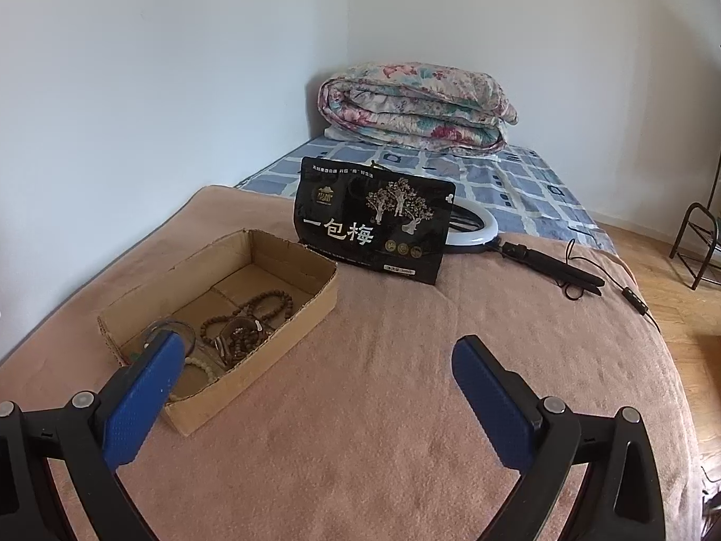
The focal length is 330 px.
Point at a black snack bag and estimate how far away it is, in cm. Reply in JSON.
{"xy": [381, 220], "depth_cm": 46.3}
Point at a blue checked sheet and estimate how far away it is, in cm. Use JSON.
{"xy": [527, 198], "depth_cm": 76.3}
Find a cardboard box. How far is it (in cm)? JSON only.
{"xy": [240, 265], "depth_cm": 47.6}
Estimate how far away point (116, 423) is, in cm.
6.0
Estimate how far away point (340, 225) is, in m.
0.48
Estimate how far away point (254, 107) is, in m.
0.85
